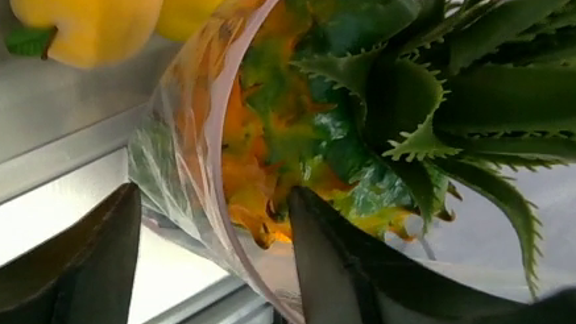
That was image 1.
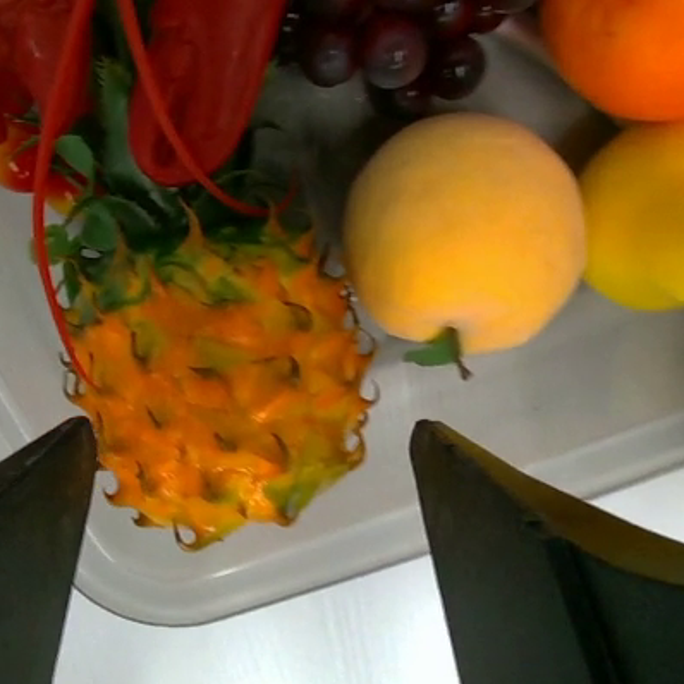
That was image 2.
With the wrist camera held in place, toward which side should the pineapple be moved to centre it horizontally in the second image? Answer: right
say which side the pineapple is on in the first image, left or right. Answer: right
